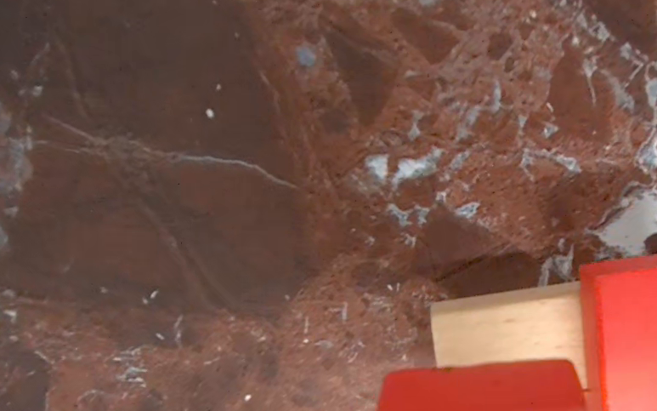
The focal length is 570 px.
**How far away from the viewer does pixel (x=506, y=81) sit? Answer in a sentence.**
In this image, the depth of pixel (x=506, y=81) is roughly 14.7 cm.

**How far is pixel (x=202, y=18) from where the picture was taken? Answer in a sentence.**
In camera coordinates, pixel (x=202, y=18) has a depth of 16.1 cm.

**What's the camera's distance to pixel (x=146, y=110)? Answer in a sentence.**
The camera is separated from pixel (x=146, y=110) by 16.5 cm.

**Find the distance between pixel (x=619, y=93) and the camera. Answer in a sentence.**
The camera's distance to pixel (x=619, y=93) comes out to 14.1 cm.

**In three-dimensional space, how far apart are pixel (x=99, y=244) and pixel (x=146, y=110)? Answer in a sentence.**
In the real scene, pixel (x=99, y=244) and pixel (x=146, y=110) are separated by 3.4 cm, point to point.

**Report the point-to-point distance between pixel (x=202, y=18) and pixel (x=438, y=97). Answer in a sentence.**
The actual distance between pixel (x=202, y=18) and pixel (x=438, y=97) is close to 5.9 cm.

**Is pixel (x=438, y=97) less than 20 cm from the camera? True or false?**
true

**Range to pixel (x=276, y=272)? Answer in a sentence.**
By my estimate, pixel (x=276, y=272) is 16.2 cm from the camera.

